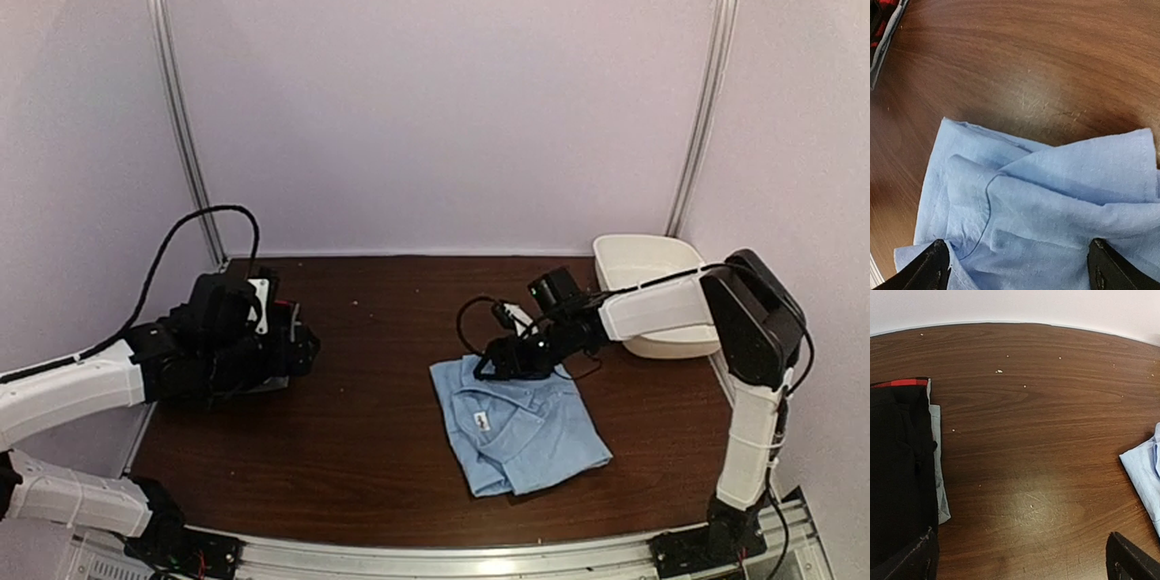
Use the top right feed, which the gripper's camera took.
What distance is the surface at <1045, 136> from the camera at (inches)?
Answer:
From where the picture was taken, the surface at <1045, 136> is about 4.6 in away.
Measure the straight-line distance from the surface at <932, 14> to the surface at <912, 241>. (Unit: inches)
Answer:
As the crow flies, the surface at <932, 14> to the surface at <912, 241> is 11.0 in.
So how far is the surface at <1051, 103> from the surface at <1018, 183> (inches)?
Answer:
The 3D distance between the surface at <1051, 103> and the surface at <1018, 183> comes to 2.0 in.
